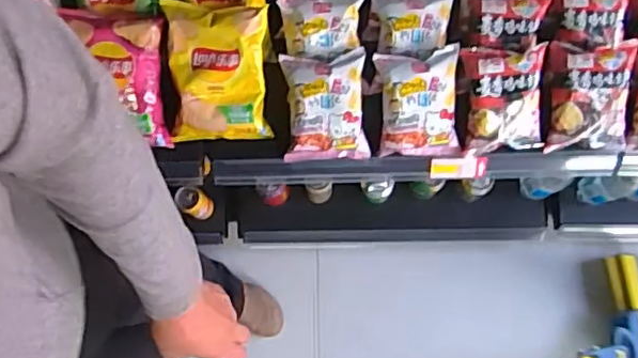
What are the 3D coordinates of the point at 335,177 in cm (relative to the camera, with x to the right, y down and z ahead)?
(2.7, -0.2, 104.4)

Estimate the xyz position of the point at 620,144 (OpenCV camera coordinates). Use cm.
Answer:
(48.8, -5.5, 100.7)

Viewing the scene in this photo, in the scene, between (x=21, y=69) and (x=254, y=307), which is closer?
(x=21, y=69)

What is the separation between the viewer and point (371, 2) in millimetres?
998

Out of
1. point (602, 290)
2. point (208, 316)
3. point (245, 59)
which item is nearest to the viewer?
point (208, 316)

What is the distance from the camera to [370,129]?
1.049 meters

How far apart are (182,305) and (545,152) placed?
0.690 meters

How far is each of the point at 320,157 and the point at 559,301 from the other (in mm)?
658

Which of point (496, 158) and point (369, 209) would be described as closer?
point (496, 158)

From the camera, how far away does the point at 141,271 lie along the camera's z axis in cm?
50.3

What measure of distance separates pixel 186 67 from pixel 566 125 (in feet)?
1.982

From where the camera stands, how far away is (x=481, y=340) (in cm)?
130.8

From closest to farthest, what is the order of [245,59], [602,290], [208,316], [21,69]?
[21,69] < [208,316] < [245,59] < [602,290]

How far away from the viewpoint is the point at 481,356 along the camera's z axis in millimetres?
1289

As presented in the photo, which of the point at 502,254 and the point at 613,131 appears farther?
the point at 502,254

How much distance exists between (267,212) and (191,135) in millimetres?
372

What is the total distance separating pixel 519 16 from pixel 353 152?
0.333m

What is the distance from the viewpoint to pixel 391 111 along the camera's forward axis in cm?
97.7

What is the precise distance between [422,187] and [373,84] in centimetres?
28.7

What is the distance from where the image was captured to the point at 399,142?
992mm

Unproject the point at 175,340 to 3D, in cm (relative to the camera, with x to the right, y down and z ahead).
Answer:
(-13.4, 15.1, 58.4)

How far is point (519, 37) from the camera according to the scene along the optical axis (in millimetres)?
983

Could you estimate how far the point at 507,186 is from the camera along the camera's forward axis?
52.74 inches
